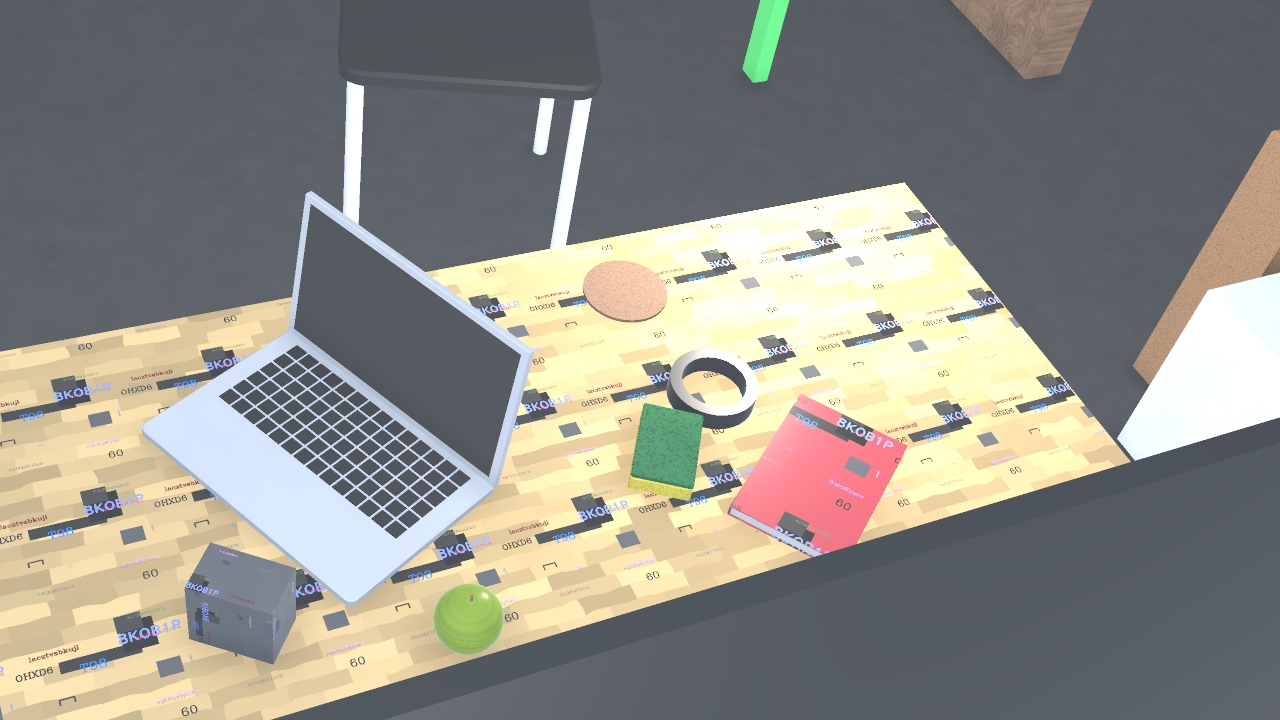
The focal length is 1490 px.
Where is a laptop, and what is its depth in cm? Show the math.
Pixel: (356, 412)
Endpoints: (262, 535), (441, 284)
Size in the image = sqrt((441 - 262)^2 + (535 - 284)^2) = 308 px
Actual size: about 30.8 cm
Distance from the camera = focal length * actual size / size in the image = 1490 * 30.8 / 308 = 149.0 cm
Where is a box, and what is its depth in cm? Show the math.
Pixel: (241, 603)
Endpoints: (185, 586), (295, 619)
Size in the image = sqrt((295 - 185)^2 + (619 - 586)^2) = 115 px
Actual size: about 11.1 cm
Distance from the camera = focal length * actual size / size in the image = 1490 * 11.1 / 115 = 143.8 cm
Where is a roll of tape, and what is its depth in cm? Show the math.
Pixel: (722, 367)
Endpoints: (670, 374), (754, 403)
Size in the image = sqrt((754 - 670)^2 + (403 - 374)^2) = 89 px
Actual size: about 10.2 cm
Distance from the camera = focal length * actual size / size in the image = 1490 * 10.2 / 89 = 170.8 cm
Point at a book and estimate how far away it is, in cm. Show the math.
Pixel: (818, 479)
Endpoints: (764, 452), (874, 509)
Size in the image = sqrt((874 - 764)^2 + (509 - 452)^2) = 124 px
Actual size: about 13.6 cm
Distance from the camera = focal length * actual size / size in the image = 1490 * 13.6 / 124 = 163.4 cm
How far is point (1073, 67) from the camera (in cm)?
364.8
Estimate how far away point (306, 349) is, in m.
1.659
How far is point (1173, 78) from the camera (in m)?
3.690
